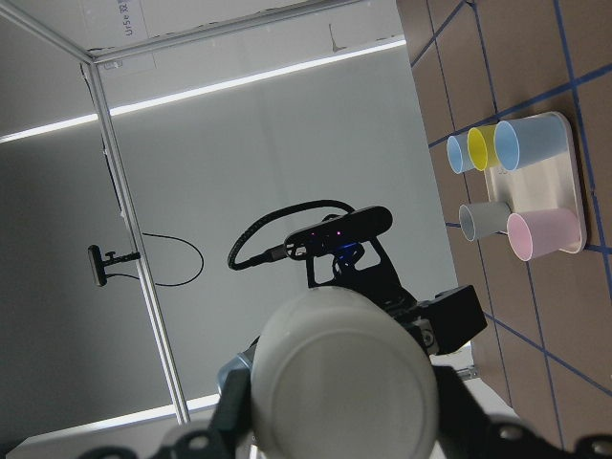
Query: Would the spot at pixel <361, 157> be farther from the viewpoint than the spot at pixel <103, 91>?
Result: Yes.
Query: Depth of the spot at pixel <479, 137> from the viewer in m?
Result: 0.76 m.
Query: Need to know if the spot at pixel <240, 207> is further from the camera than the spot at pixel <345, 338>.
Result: Yes.
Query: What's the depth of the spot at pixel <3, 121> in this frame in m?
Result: 2.25 m.
